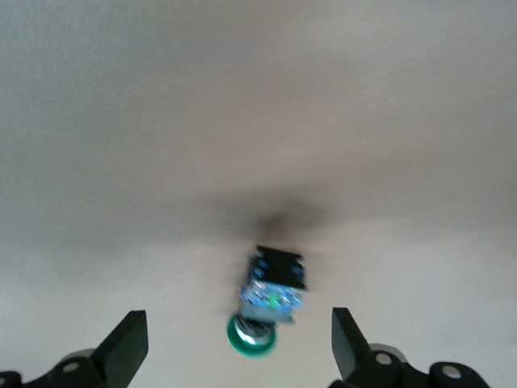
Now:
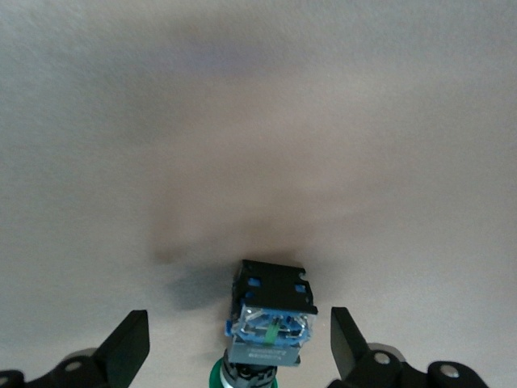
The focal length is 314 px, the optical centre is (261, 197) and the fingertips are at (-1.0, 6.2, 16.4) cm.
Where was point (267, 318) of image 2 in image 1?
[271, 290]
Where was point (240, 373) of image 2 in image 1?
[249, 324]
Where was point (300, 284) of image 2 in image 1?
[297, 267]
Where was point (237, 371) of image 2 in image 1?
[247, 323]
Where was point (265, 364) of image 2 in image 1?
[268, 321]
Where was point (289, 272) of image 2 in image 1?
[289, 257]
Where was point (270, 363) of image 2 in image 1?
[272, 321]
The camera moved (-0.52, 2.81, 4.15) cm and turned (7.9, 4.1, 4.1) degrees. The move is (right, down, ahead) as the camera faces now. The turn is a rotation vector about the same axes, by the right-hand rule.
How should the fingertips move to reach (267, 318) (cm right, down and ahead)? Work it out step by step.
Same point in image 1: (271, 290)
Lens distortion: small
Corrected for the turn = (271, 290) rotated by (-7.9, -4.1, -4.1) degrees = (257, 339)
Parallax in y = 339 - 318 = 21 px
Pixels from centre = 339 - 197 = 142 px
Depth = (focal length * move down - pixels from centre * move ahead) / parallax = (314 * 2.81 - 142 * 4.15) / 21 = (882.34 - 589.3) / 21 = 293.04 / 21 = 14.0 cm
Right of the camera = (x - centre x) * depth / focal length = (267 - 261) * 14.0 / 314 = 0.3 cm
Down from the camera = (y - centre y) * depth / focal length = (318 - 197) * 14.0 / 314 = 5.4 cm
From the fingertips = (right, down, depth) - fingertips = (0.3, 5.4, 14.0) - (-1.0, 6.2, 16.4) = (1.3, -0.8, -2.4) cm
Between the fingers? yes
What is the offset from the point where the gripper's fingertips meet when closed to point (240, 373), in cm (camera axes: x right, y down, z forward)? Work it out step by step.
Same point in image 1: (249, 324)
Lens distortion: small
Corrected for the turn = (249, 324) rotated by (-7.9, -4.1, -4.1) degrees = (236, 380)
Parallax in y = 380 - 373 = 7 px, too small to triangulate
Estimated depth: about 15.2 cm
Right of the camera = (x - centre x) * depth / focal length = (240 - 261) * 15.2 / 314 = -1.0 cm
Down from the camera = (y - centre y) * depth / focal length = (373 - 197) * 15.2 / 314 = 8.5 cm
From the fingertips = (right, down, depth) - fingertips = (-1.0, 8.5, 15.2) - (-1.0, 6.2, 16.4) = (0.0, 2.3, -1.2) cm
Between the fingers? no
